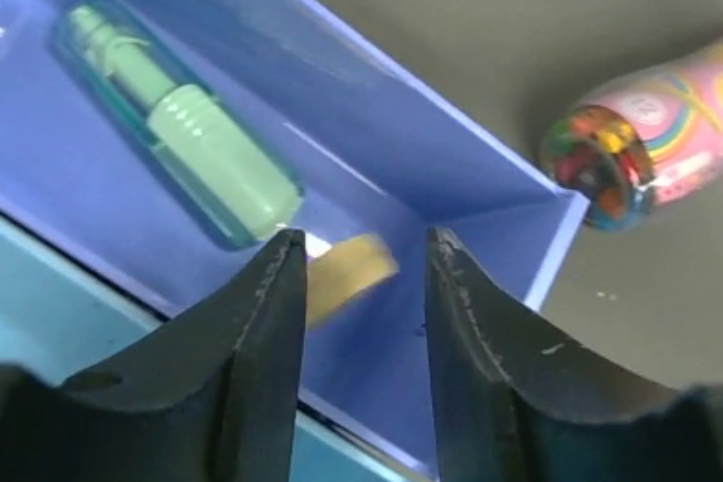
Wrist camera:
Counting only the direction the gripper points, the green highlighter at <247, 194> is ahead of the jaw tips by 1.6 in.
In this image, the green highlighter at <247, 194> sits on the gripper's left.
